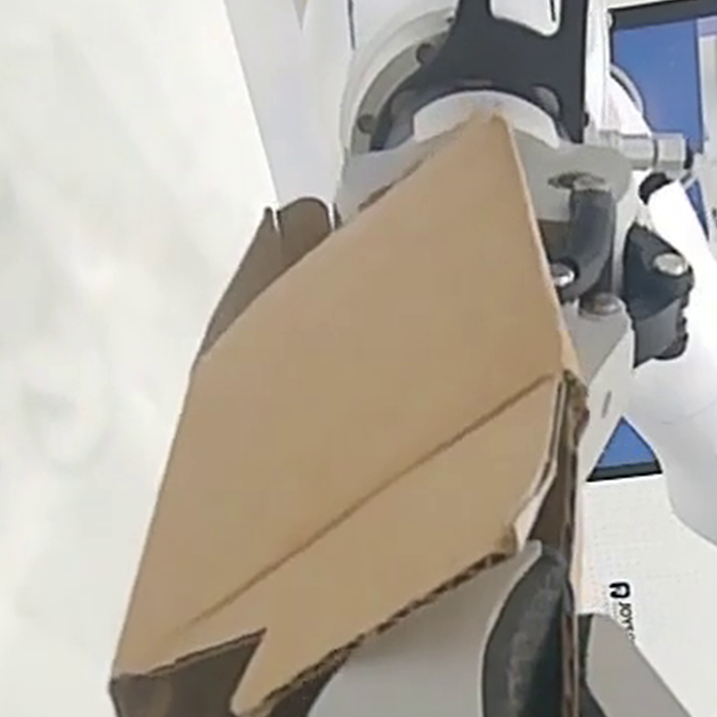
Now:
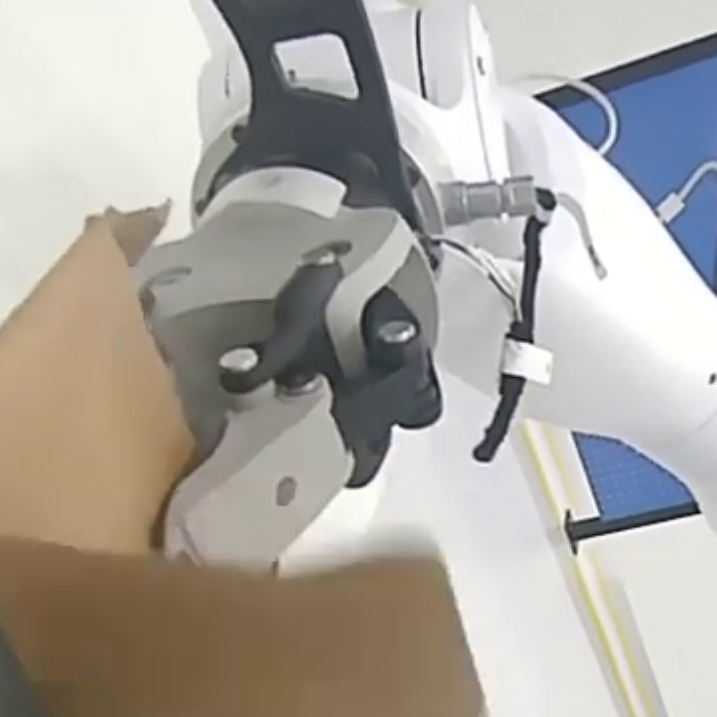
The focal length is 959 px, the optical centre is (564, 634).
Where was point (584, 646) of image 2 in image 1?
hidden
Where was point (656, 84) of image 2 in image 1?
hidden
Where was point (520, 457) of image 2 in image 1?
hidden
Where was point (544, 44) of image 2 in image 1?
out of view
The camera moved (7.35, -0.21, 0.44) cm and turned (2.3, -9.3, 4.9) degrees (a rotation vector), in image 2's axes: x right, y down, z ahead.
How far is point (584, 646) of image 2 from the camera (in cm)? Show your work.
Same point in image 1: hidden, so can't triangulate
Depth by eye ≈ 369.8 cm
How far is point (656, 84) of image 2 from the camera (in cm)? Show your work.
Same point in image 1: hidden, so can't triangulate
Depth by eye ≈ 268.8 cm
